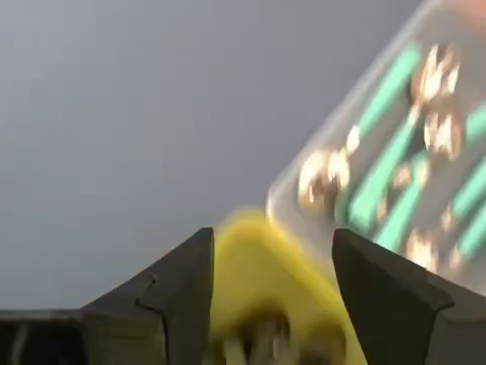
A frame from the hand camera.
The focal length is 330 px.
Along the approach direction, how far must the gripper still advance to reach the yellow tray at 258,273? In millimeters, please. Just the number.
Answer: 139
